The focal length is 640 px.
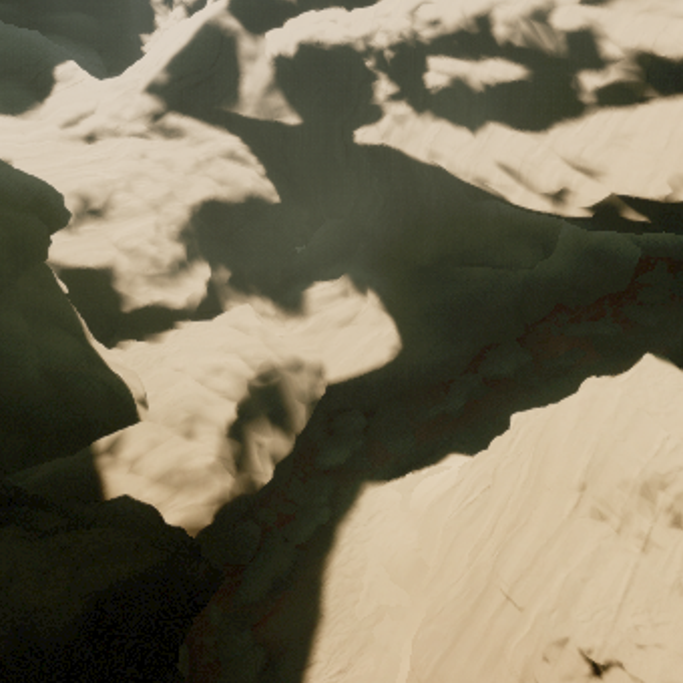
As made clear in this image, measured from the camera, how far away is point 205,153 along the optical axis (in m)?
37.3

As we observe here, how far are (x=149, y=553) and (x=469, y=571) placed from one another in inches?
445

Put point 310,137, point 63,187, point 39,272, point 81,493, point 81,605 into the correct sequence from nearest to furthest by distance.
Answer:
point 81,605, point 39,272, point 81,493, point 63,187, point 310,137

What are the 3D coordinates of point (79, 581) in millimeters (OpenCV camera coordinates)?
(-5288, 4808, 13774)

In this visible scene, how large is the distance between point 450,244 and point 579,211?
9420mm

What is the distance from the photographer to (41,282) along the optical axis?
20.5 m

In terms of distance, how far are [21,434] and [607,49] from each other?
2928 centimetres

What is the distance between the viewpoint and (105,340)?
98.7 ft

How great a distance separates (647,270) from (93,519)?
46.8 meters

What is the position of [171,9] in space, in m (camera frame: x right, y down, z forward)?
(-13.71, -27.16, 51.10)

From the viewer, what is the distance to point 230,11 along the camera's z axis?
1636 inches

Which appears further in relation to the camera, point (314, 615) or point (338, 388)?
point (338, 388)

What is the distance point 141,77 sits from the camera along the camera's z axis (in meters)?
40.2

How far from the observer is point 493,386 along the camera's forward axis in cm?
3801

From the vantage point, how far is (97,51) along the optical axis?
172 feet

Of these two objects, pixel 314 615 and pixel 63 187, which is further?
pixel 63 187

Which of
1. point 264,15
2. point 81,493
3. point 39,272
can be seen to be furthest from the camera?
point 264,15

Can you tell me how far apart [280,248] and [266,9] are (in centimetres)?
1714

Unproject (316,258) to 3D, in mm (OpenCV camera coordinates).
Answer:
(-1410, -5071, 37881)

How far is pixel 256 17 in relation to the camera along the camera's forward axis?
41.7m

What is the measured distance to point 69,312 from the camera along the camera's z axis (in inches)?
815

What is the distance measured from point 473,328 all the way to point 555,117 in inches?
491

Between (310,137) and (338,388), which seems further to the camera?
(310,137)
